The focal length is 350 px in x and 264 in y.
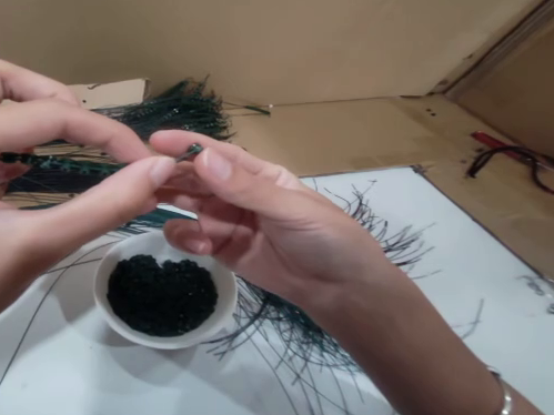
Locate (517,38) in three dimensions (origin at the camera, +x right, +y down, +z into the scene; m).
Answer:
(0.322, -0.318, 0.592)

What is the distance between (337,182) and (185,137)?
0.39m

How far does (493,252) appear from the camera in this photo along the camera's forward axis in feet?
1.66

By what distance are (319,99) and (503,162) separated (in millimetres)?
262

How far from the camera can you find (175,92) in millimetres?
433

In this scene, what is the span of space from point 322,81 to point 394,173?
0.20m

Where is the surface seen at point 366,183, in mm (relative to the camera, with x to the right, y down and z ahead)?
(107, -44, 520)

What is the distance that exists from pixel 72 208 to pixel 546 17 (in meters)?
0.69

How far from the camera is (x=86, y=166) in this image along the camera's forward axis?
103 mm

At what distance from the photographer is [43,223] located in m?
0.08

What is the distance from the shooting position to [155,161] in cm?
11.0

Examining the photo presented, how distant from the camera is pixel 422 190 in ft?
1.77

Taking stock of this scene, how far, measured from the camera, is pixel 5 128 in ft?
0.23

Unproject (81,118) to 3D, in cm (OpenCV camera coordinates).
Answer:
(-5.4, -3.3, 8.8)

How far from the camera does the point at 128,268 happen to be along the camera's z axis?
12.44 inches

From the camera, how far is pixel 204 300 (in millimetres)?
330

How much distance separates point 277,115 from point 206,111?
0.444 ft
